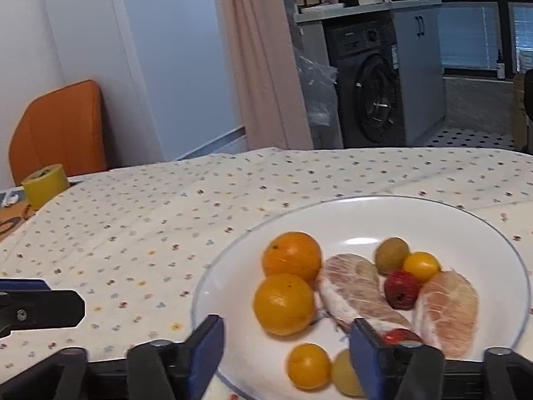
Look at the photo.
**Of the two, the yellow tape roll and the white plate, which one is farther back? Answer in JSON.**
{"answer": "yellow tape roll"}

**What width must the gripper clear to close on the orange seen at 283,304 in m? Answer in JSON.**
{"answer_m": 0.038}

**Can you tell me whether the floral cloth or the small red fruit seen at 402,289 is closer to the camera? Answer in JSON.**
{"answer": "small red fruit"}

